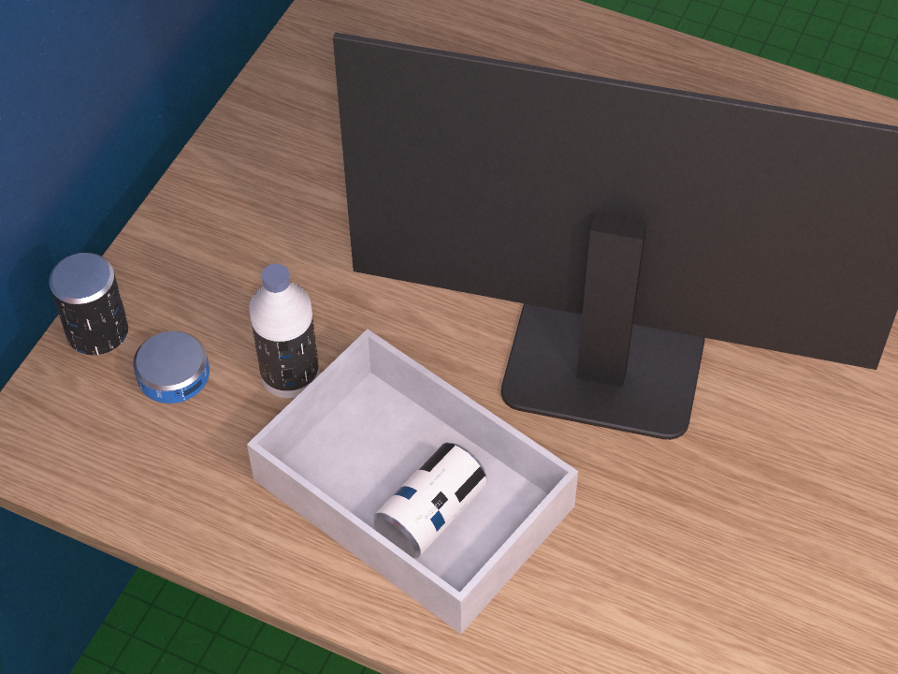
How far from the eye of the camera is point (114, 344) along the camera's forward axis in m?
1.975

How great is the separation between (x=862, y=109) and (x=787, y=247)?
568 millimetres

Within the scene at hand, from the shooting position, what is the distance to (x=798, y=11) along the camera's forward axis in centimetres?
340.1

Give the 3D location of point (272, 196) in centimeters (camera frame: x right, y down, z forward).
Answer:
(-22.4, -17.9, 212.5)

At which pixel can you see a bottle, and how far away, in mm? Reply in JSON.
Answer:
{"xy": [283, 333], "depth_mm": 1842}

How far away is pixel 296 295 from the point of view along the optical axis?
1836 mm

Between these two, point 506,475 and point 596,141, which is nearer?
point 596,141

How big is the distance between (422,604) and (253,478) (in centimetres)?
24.9

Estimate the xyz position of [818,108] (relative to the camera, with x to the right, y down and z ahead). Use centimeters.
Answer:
(48.8, -30.2, 220.7)

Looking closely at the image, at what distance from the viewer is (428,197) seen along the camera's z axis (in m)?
1.790

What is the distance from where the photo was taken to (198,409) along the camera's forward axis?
1.936 m

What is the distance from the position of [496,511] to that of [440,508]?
0.288ft

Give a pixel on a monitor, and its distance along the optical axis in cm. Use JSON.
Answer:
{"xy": [618, 222], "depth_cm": 173.3}

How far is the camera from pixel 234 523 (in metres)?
1.848

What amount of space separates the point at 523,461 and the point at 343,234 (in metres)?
0.415

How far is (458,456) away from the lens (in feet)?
5.957

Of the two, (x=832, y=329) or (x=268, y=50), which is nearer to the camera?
(x=832, y=329)

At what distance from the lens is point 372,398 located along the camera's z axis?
1.940 metres

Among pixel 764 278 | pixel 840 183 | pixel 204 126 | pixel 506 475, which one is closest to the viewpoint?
pixel 840 183
